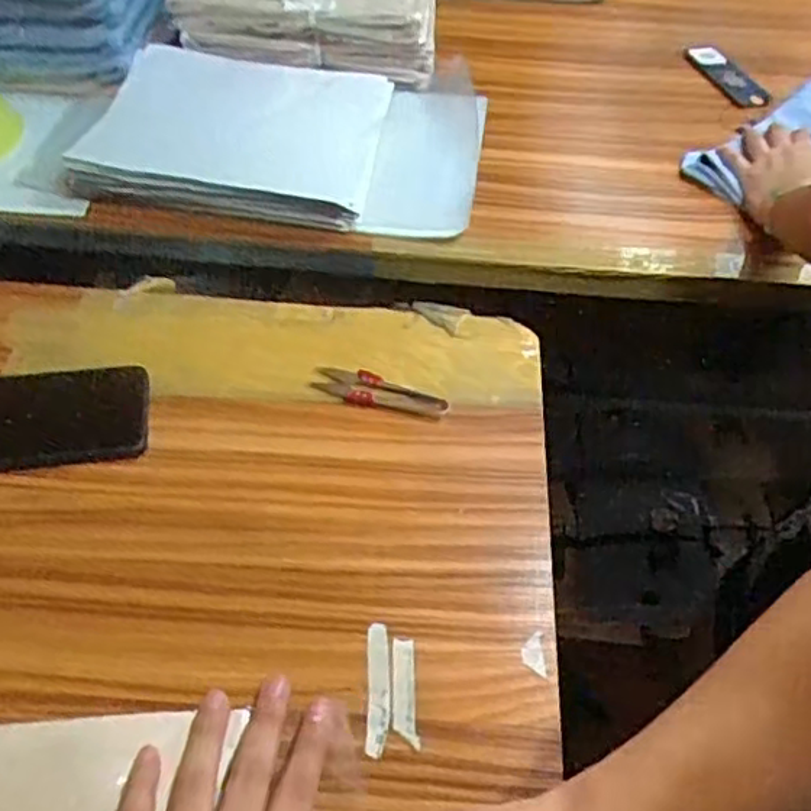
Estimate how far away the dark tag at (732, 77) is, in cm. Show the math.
Endpoints: (692, 46), (761, 108)
True span ≈ 10.0 cm
Apparent span = √((761 − 692)² + (108 − 46)²) = 93 px
Focal length ≈ 850 px
Depth = focal length × true span ÷ apparent span = 850 × 10.0 ÷ 93 = 91.4 cm
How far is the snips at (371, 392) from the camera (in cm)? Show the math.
Endpoints: (311, 382), (449, 404)
True span ≈ 10.2 cm
Apparent span = √((449 − 311)² + (404 − 382)²) = 140 px
Depth = focal length × true span ÷ apparent span = 850 × 10.2 ÷ 140 = 61.9 cm
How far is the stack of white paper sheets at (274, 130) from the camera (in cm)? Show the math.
Endpoints: (64, 153), (471, 210)
True span ≈ 37.3 cm
Apparent span = √((471 − 64)² + (210 − 153)²) = 411 px
Depth = focal length × true span ÷ apparent span = 850 × 37.3 ÷ 411 = 77.1 cm
